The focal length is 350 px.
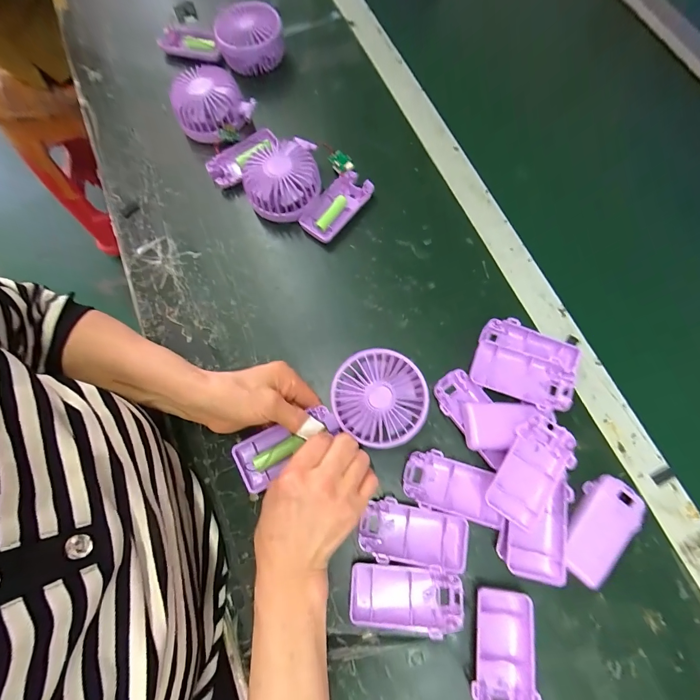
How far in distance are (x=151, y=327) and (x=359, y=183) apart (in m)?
0.294

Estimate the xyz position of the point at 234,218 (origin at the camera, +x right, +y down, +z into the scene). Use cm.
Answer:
(-14.5, -16.5, 43.5)

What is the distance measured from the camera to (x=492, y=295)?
38.3 centimetres

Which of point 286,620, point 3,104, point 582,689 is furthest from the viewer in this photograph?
point 3,104

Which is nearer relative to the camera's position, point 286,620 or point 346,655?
point 286,620

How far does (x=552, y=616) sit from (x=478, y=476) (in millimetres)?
128

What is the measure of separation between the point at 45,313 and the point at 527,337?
465 mm

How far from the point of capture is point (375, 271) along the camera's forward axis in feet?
1.291

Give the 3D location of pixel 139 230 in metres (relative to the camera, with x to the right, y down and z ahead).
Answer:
(-0.257, -0.147, 0.425)

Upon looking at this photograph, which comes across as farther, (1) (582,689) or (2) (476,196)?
(2) (476,196)

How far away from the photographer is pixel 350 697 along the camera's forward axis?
11.24 inches

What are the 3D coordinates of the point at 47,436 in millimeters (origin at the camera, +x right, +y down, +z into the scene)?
(-184, 53, 212)

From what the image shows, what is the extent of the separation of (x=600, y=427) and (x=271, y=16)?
2.137 feet

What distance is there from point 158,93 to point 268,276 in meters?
0.316

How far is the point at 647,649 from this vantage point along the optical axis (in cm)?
29.6

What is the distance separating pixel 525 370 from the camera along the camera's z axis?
347 millimetres

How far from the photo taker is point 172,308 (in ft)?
1.299

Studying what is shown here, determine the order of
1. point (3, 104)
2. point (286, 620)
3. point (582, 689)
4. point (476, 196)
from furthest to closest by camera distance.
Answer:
point (3, 104)
point (476, 196)
point (582, 689)
point (286, 620)

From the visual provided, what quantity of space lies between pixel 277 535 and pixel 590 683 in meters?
0.295

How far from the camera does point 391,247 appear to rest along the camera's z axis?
403 millimetres

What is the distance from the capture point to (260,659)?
0.213 m

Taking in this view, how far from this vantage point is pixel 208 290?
1.311 ft

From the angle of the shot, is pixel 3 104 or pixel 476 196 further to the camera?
pixel 3 104
